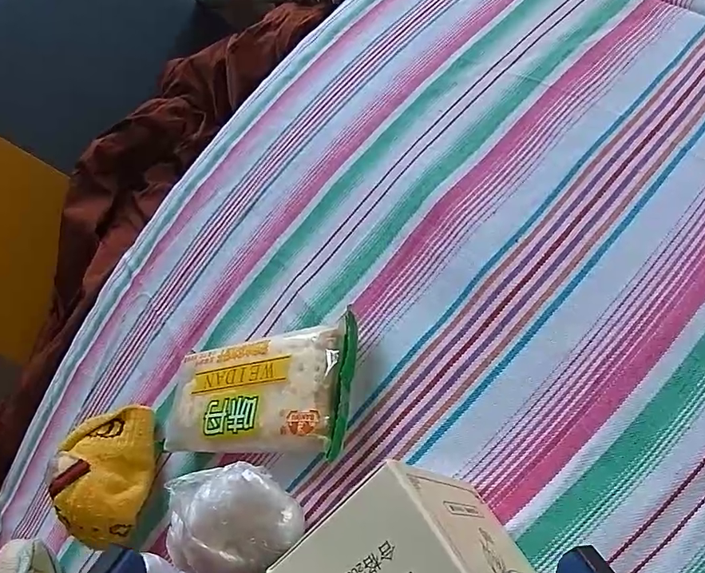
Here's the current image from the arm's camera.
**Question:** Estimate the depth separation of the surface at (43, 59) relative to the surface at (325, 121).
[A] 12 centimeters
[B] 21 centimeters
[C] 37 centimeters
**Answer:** C

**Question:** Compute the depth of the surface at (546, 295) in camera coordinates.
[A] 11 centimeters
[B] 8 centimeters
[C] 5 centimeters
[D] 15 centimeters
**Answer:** D

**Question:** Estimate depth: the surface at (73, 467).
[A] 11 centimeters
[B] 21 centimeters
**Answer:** B

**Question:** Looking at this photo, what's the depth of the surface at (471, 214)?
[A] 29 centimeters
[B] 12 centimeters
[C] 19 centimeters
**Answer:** C

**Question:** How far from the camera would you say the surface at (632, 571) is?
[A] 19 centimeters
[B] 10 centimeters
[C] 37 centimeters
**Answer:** B

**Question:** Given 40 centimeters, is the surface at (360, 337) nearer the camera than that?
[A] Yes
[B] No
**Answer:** A

